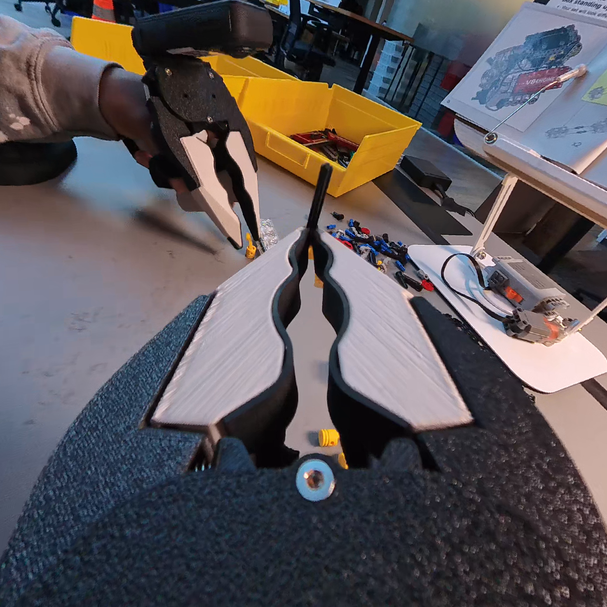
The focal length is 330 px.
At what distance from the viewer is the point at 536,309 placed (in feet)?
1.225

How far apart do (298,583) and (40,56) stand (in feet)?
1.251

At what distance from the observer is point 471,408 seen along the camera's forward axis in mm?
68

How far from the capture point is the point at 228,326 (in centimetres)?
8.8

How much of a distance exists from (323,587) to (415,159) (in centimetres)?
77.0

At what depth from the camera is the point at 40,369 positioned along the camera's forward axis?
208mm

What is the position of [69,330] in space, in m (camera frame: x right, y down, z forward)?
(-0.155, 0.015, 0.230)

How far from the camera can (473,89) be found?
1.126 feet

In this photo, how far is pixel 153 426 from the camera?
6.8 cm

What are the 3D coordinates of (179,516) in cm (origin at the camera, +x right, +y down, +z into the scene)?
(-1.8, 3.0, 5.2)

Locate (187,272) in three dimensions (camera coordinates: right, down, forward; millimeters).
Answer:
(-102, -31, 297)

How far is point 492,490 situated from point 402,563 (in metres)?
0.021

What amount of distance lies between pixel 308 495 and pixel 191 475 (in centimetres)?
1.9

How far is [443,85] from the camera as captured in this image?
173.85 inches

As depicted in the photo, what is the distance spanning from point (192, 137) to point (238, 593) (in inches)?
11.51

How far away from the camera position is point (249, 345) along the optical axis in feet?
0.272

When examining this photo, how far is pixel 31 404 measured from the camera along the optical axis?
0.194 meters

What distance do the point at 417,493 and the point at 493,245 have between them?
0.591 metres
